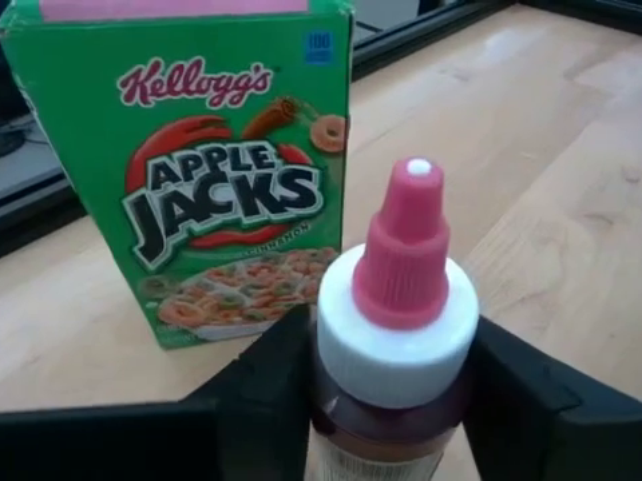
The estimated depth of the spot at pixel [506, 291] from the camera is 7.6in.
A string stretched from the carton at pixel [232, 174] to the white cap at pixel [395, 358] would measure 2.9in.
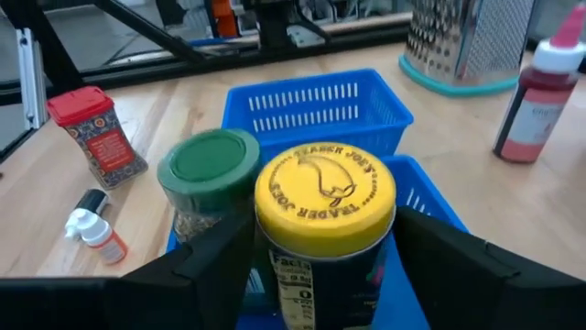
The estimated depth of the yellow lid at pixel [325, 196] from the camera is 3.8in.
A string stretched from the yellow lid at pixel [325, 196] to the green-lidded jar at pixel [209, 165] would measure 2.1in.
